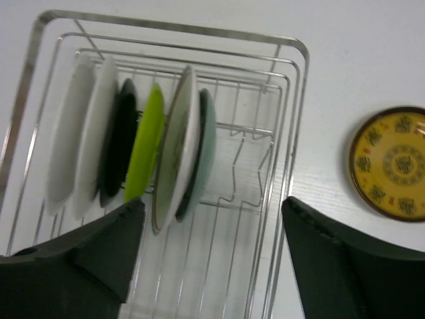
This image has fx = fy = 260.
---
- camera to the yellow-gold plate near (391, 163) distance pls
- About 13.5in.
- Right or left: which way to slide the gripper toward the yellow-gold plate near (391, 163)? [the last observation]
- Should be right.
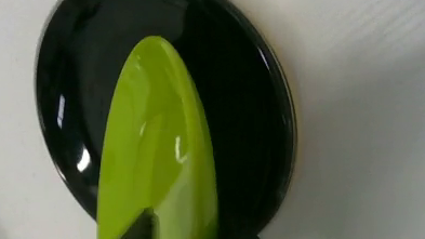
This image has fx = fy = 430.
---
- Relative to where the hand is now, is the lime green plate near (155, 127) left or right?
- I'd say left.
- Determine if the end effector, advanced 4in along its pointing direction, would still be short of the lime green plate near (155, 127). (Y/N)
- N
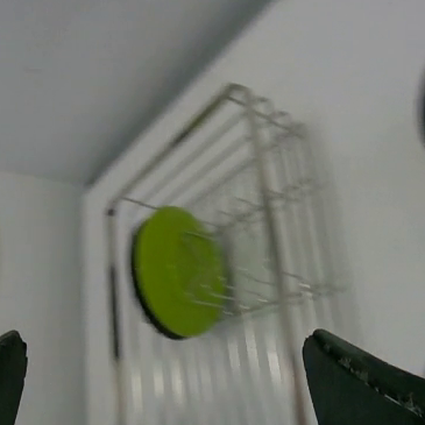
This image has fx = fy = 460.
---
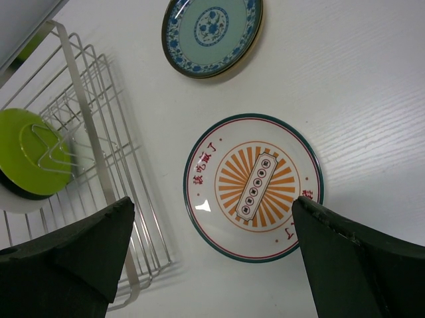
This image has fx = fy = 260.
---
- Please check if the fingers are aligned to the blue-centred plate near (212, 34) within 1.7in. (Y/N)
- Y
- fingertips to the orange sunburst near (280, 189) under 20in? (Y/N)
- Y
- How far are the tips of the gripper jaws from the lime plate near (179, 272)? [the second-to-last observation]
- Looks like 13.0in.
